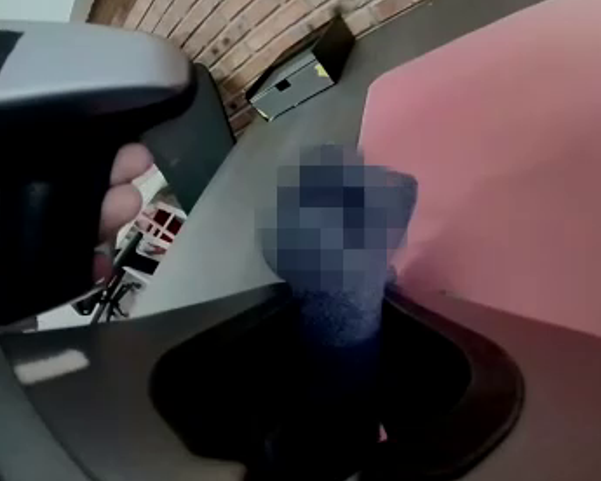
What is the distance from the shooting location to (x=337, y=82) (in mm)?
418

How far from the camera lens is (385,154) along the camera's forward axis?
0.222m

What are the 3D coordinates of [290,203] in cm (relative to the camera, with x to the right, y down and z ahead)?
(-0.5, -1.5, 11.0)

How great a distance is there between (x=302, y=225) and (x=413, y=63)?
12.44 inches

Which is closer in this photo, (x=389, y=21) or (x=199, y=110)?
(x=389, y=21)

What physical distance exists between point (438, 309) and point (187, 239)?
43.9 centimetres

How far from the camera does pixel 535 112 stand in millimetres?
127

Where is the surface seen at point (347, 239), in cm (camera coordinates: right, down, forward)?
(1.7, 0.0, 9.9)

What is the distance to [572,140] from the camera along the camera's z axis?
103 mm

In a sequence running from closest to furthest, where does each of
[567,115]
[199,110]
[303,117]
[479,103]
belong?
[567,115] → [479,103] → [303,117] → [199,110]

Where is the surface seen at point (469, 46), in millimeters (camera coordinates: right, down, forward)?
(197, -217, 209)

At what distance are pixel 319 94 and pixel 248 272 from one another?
0.352 m

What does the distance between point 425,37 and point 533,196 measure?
13.52 inches

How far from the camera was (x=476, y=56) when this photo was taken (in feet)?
0.633

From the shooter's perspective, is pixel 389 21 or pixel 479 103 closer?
pixel 479 103

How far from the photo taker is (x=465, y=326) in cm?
6.6

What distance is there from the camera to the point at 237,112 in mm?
871

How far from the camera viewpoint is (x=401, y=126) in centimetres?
22.6

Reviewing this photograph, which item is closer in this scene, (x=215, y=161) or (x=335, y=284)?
(x=335, y=284)

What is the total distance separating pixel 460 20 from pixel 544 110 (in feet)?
0.914

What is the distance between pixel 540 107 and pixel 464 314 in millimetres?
175

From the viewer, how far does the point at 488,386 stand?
46mm

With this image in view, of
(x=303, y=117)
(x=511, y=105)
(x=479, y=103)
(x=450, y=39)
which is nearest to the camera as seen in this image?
(x=511, y=105)
